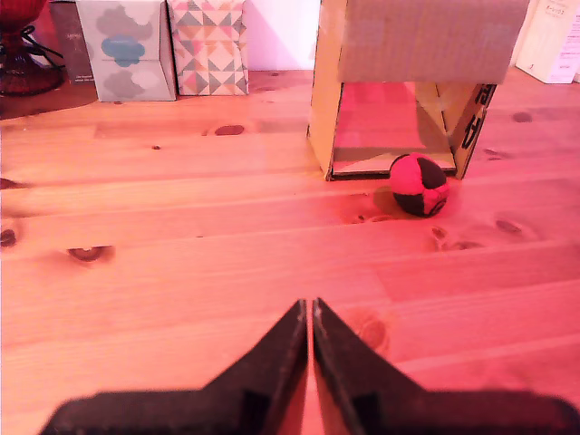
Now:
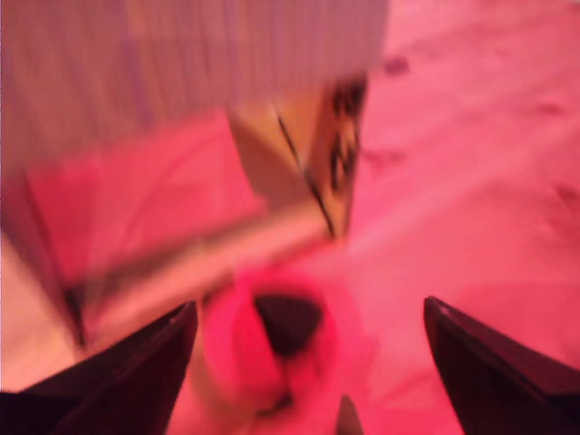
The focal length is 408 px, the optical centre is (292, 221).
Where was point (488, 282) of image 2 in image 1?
[535, 209]
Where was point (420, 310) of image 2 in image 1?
[493, 207]
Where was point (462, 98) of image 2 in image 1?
[561, 142]
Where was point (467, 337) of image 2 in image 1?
on the gripper
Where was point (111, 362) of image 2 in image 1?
on the gripper
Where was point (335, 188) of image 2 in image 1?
[464, 145]
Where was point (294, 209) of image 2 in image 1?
[440, 155]
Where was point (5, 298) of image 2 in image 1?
[298, 152]
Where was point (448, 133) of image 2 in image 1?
[543, 154]
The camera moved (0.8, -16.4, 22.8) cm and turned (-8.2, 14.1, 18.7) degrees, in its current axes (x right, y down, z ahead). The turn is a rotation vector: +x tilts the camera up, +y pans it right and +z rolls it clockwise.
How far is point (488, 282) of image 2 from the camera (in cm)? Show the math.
Match in image 1: (535, 209)
Lens distortion: small
With the camera's turn undone = (535, 209) rotated by (8.2, -14.1, -18.7) degrees = (396, 98)
Parallax in y = 98 - 282 = -184 px
Pixels from centre = 98 - 221 = -123 px
Depth = (focal length × move down - pixels from centre × move ahead) / parallax = (408 × (-16.4) - (-123) × 22.8) / (-184) = (-6691.2 - (-2804.4)) / (-184) = -3886.8 / (-184) = 21.1 cm
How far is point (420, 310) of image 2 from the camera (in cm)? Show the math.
Match in image 1: (493, 207)
Lens distortion: small
With the camera's turn undone = (493, 207) rotated by (8.2, -14.1, -18.7) degrees = (361, 107)
Parallax in y = 107 - 310 = -203 px
Pixels from centre = 107 - 221 = -114 px
Depth = (focal length × move down - pixels from centre × move ahead) / parallax = (408 × (-16.4) - (-114) × 22.8) / (-203) = (-6691.2 - (-2599.2)) / (-203) = -4092 / (-203) = 20.2 cm
